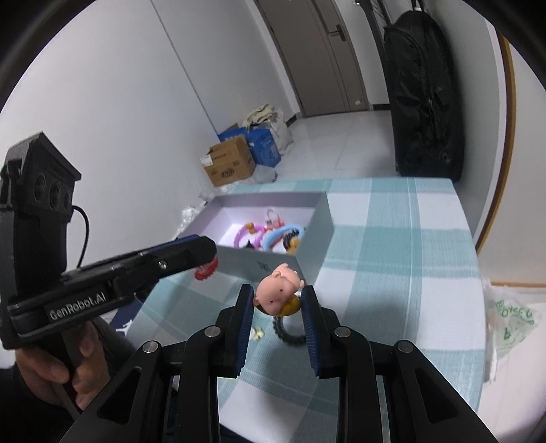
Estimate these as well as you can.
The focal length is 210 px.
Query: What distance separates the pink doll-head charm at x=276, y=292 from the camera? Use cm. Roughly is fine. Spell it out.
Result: eleven centimetres
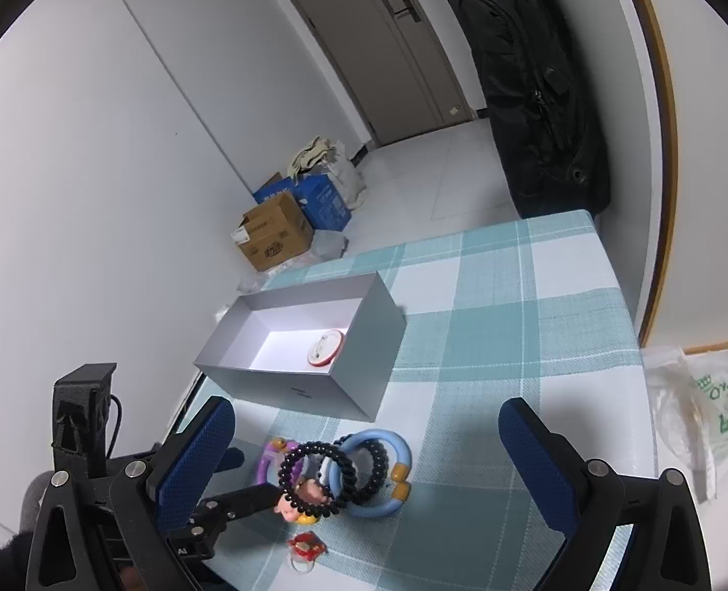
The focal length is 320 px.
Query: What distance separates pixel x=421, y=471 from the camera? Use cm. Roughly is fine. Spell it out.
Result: seventeen centimetres
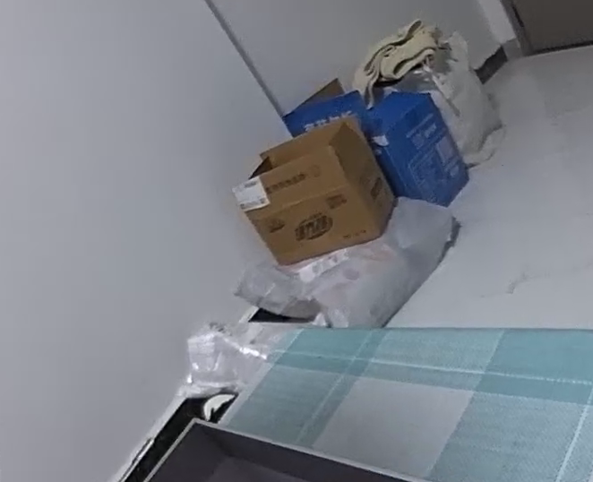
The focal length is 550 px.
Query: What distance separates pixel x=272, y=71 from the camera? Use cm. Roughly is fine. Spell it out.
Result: one hundred forty centimetres
